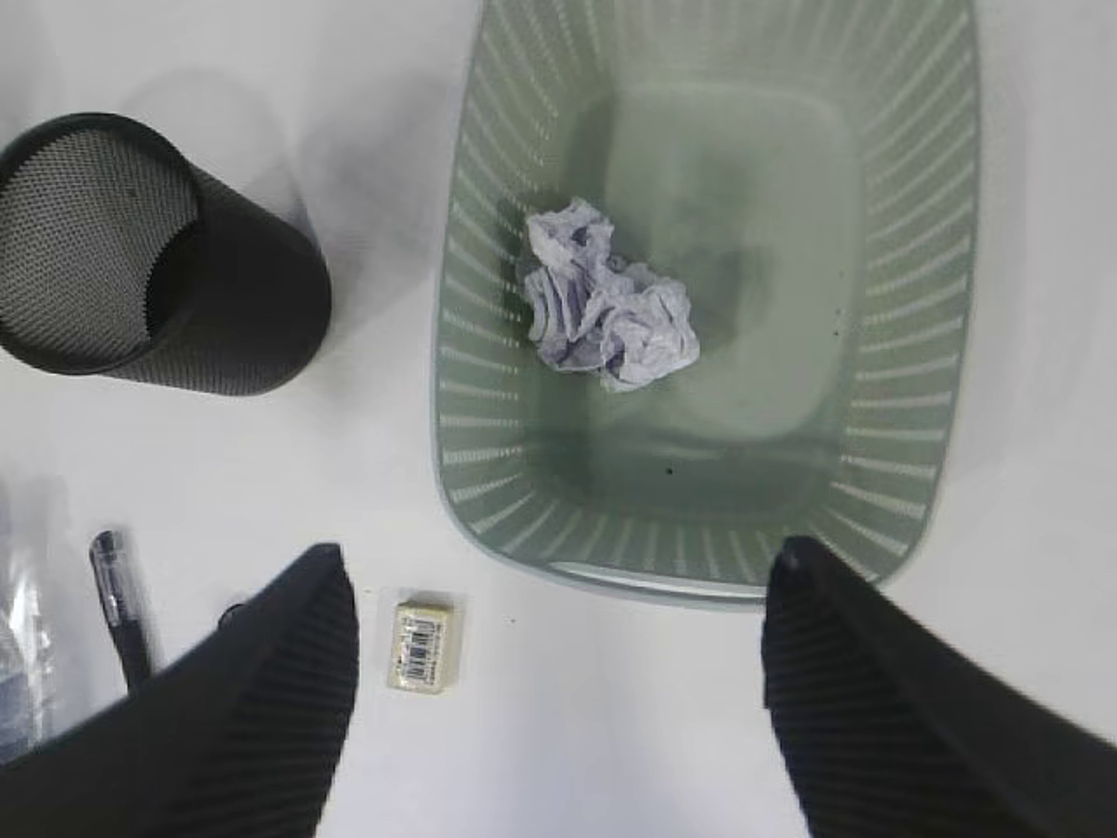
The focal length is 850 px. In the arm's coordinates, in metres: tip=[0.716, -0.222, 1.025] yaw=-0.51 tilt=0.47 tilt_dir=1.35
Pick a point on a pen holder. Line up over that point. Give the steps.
Pen holder: at (145, 274)
Where the gripper would land: (624, 461)
Error right in the image: about -0.201 m
Error up in the image: about 0.079 m
Image right, in the arm's axes = (cos(yaw), sin(yaw)) = (cos(-0.51), sin(-0.51)) = (0.873, -0.488)
Image up, in the arm's axes = (-sin(yaw), cos(yaw)) = (0.488, 0.873)
Move = error right * image right + error up * image up = -0.201 * (0.873, -0.488) + 0.079 * (0.488, 0.873) = (-0.137, 0.167) m
Target = tip + move = (0.716, -0.222) + (-0.137, 0.167) = (0.579, -0.055) m
Length of the move = sqrt((-0.137)^2 + 0.167^2) = 0.216 m
Already lined up (within 0.02 m)? 0.216 >= 0.02, so no
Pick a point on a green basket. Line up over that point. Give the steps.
Green basket: at (777, 149)
Where the gripper would land: (624, 461)
Error right in the image: about 0.061 m
Error up in the image: about 0.125 m
Image right, in the arm's axes = (cos(yaw), sin(yaw)) = (cos(-0.51), sin(-0.51)) = (0.873, -0.488)
Image up, in the arm's axes = (-sin(yaw), cos(yaw)) = (0.488, 0.873)
Move = error right * image right + error up * image up = 0.061 * (0.873, -0.488) + 0.125 * (0.488, 0.873) = (0.114, 0.079) m
Target = tip + move = (0.716, -0.222) + (0.114, 0.079) = (0.830, -0.143) m
Length of the move = sqrt(0.114^2 + 0.079^2) = 0.139 m
Already lined up (within 0.02 m)? 0.139 >= 0.02, so no
